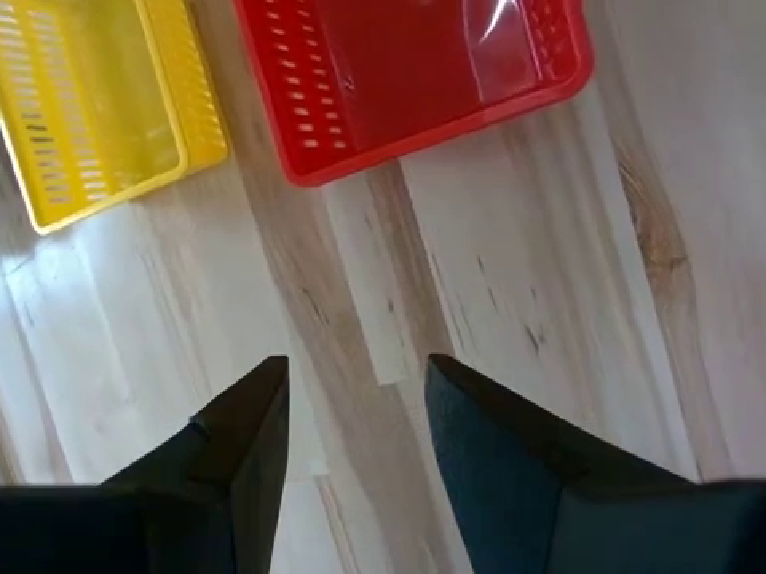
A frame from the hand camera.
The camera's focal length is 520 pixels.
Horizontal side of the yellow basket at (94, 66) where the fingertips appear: right
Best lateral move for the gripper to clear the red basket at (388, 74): left.
